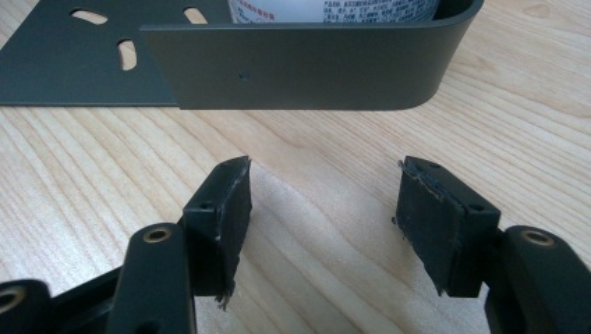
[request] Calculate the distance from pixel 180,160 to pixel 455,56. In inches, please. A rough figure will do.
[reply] 5 inches.
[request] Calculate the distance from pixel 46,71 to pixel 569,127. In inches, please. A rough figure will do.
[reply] 9 inches.
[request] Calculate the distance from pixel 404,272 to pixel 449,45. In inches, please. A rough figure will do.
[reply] 3 inches.
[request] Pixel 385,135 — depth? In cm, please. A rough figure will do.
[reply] 13 centimeters.
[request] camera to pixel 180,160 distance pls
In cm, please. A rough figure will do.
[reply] 12 centimeters.
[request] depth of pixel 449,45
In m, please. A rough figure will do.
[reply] 0.11 meters.
